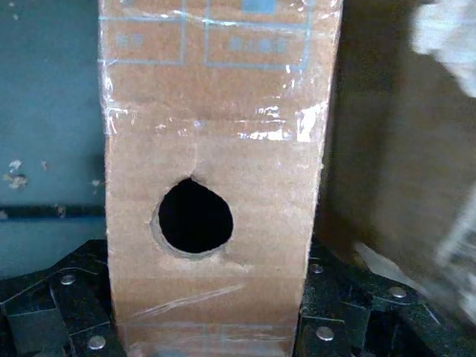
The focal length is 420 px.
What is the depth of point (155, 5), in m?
0.087
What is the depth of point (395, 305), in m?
0.107
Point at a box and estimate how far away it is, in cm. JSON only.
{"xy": [219, 40], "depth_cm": 8.9}
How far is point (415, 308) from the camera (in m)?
0.105
